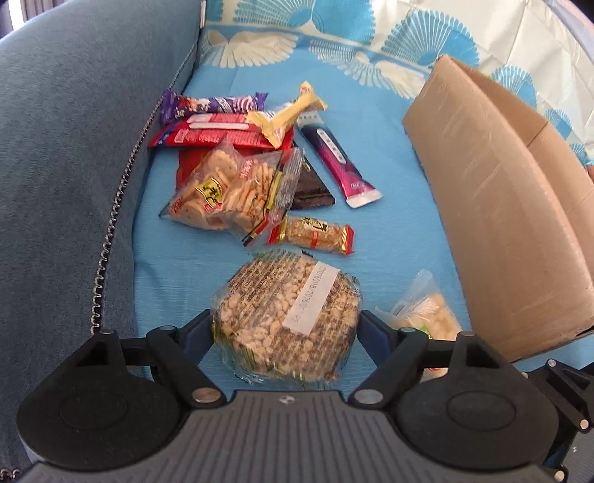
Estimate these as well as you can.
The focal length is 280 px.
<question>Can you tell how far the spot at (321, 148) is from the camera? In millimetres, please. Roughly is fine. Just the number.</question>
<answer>272</answer>
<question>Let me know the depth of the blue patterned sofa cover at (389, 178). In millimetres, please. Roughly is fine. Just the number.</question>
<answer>283</answer>
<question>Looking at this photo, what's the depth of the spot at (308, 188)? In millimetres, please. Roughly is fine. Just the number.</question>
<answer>231</answer>
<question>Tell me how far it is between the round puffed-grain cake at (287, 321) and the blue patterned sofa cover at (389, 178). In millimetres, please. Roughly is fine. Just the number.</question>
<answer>222</answer>
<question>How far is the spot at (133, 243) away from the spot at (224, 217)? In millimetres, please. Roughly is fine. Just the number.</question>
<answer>84</answer>
